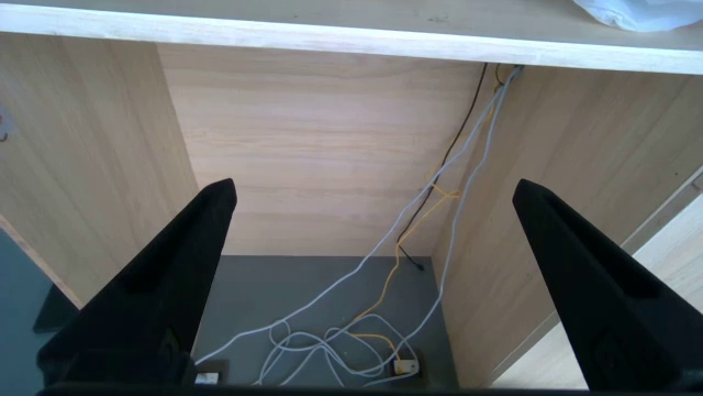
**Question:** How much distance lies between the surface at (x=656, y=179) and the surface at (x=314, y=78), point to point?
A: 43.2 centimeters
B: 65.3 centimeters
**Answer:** B

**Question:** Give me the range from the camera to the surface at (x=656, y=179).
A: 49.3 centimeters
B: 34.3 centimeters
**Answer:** A

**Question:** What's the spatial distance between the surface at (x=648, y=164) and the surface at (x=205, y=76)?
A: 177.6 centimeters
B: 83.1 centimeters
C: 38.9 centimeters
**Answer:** B

